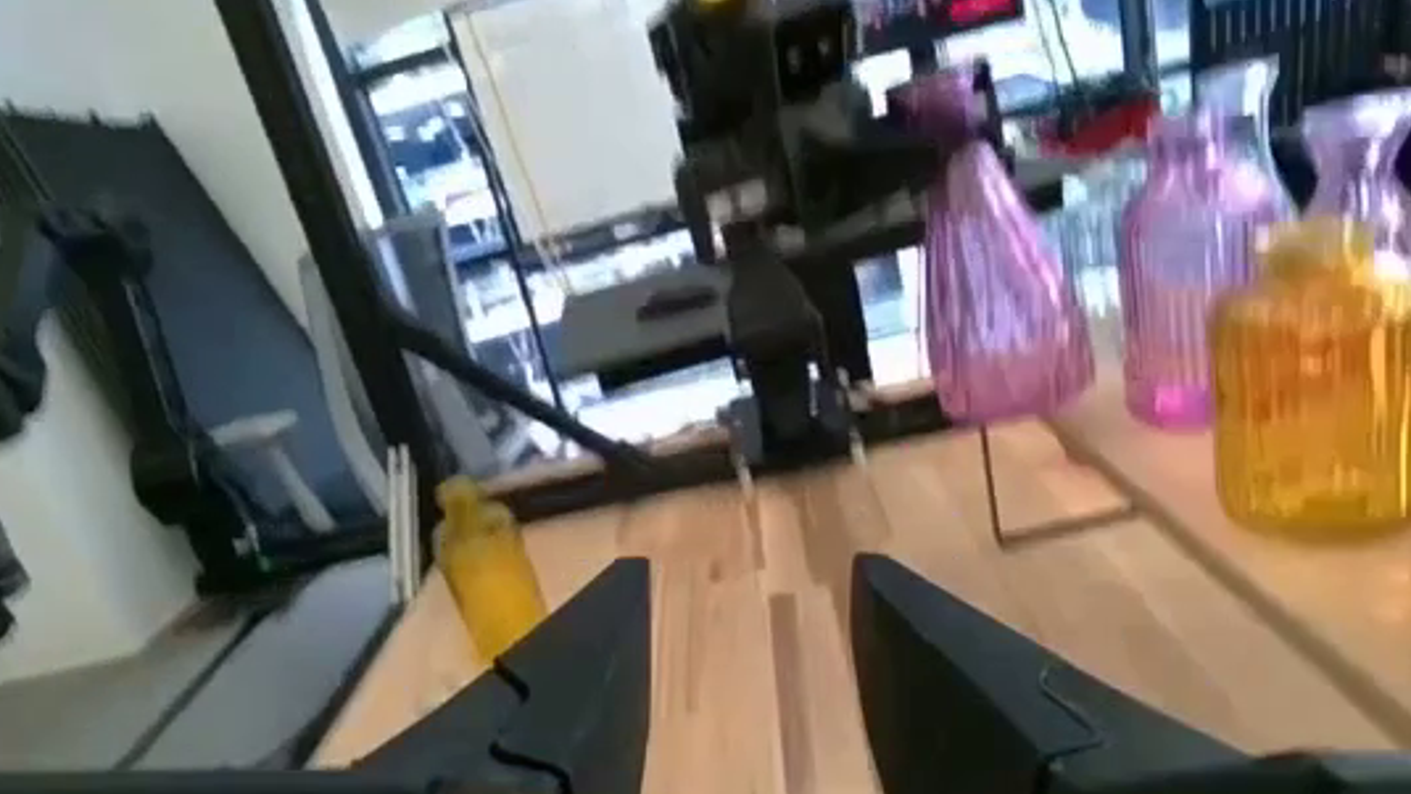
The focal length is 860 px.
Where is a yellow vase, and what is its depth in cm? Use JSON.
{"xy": [1322, 338], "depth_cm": 25.2}
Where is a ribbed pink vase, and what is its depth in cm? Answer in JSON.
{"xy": [1006, 315], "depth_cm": 35.9}
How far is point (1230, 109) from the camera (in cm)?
35.8
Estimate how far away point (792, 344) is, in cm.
76.7
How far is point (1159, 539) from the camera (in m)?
0.55
